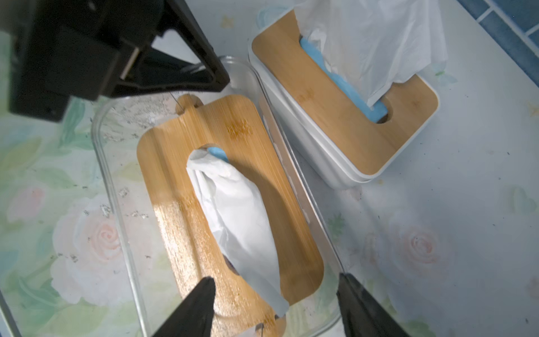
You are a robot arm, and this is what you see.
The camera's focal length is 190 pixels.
Prompt: What about the tissue paper at (377, 40), within 13 centimetres of the jaw tips? Answer yes or no.
Response: No.

